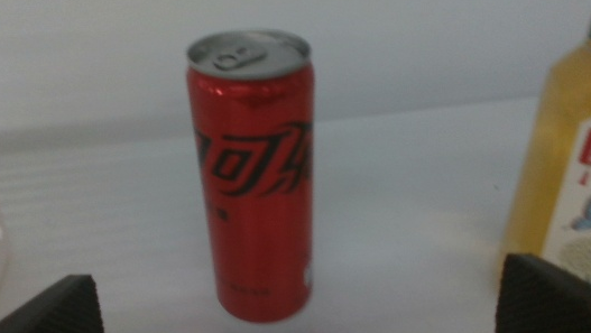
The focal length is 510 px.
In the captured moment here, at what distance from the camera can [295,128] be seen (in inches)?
8.69

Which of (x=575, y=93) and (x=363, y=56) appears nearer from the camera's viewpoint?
(x=575, y=93)

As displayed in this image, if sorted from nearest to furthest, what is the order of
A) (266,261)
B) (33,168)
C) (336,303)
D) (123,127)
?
1. (266,261)
2. (336,303)
3. (33,168)
4. (123,127)

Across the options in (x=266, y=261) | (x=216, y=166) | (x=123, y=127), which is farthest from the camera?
(x=123, y=127)

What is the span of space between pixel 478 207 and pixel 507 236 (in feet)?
0.314

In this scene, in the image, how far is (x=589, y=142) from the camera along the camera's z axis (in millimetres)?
227

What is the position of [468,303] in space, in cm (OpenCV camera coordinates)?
(10.4, 8.2, 30.7)

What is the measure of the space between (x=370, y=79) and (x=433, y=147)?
0.388 feet

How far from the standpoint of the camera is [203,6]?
18.10 inches

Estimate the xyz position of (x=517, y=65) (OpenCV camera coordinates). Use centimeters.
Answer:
(24.1, -10.9, 56.4)

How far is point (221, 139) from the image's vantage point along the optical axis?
21.7 cm

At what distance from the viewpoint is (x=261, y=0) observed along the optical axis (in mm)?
467

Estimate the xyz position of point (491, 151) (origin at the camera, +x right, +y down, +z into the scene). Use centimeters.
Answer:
(17.1, -1.3, 44.9)

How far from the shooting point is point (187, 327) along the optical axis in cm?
29.2

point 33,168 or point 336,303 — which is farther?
point 33,168

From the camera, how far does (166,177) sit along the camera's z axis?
42.0 centimetres

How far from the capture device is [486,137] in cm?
46.6

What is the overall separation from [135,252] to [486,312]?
0.228 meters

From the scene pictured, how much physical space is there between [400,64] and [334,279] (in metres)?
0.290

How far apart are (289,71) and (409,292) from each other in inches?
6.78

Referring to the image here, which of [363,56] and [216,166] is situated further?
[363,56]

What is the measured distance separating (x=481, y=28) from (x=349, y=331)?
0.373 metres

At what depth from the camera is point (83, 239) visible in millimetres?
353
